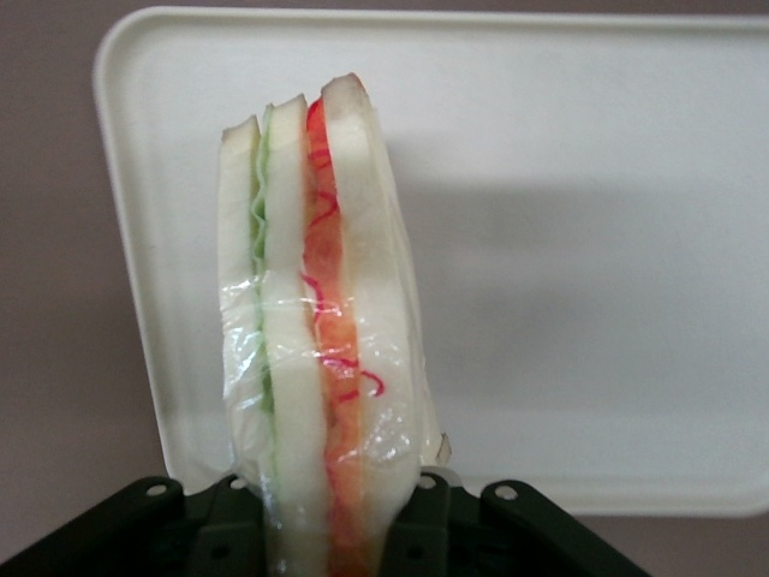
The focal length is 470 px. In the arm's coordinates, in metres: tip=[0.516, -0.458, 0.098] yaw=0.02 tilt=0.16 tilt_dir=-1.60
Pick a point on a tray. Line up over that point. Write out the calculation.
Tray: at (577, 216)
Going straight down, the gripper lands at: (365, 334)
Offset right in the image ≈ 0.107 m
Offset up in the image ≈ 0.063 m
Image right, in the arm's axes = (cos(yaw), sin(yaw)) = (cos(0.02), sin(0.02)) = (1.000, 0.020)
Image up, in the arm's axes = (-sin(yaw), cos(yaw)) = (-0.020, 1.000)
Move = offset right × image right + offset up × image up = 0.107 × (1.000, 0.020) + 0.063 × (-0.020, 1.000) = (0.106, 0.065) m
New position = tip + move = (0.516, -0.458) + (0.106, 0.065) = (0.622, -0.393) m
Length of the move = √(0.106² + 0.065²) = 0.124 m
Lined up before moving (within 0.02 m)? 0.124 ≥ 0.02, so no
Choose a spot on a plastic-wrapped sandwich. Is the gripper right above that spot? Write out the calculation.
Plastic-wrapped sandwich: at (319, 325)
Going straight down, the gripper lands at: (365, 334)
Offset right in the image ≈ -0.003 m
Offset up in the image ≈ 0.062 m
Image right, in the arm's axes = (cos(yaw), sin(yaw)) = (cos(0.02), sin(0.02)) = (1.000, 0.020)
Image up, in the arm's axes = (-sin(yaw), cos(yaw)) = (-0.020, 1.000)
Move = offset right × image right + offset up × image up = -0.003 × (1.000, 0.020) + 0.062 × (-0.020, 1.000) = (-0.004, 0.062) m
New position = tip + move = (0.516, -0.458) + (-0.004, 0.062) = (0.512, -0.396) m
Length of the move = √((-0.004)² + 0.062²) = 0.062 m
Lined up (within 0.02 m)? 0.062 ≥ 0.02, so no
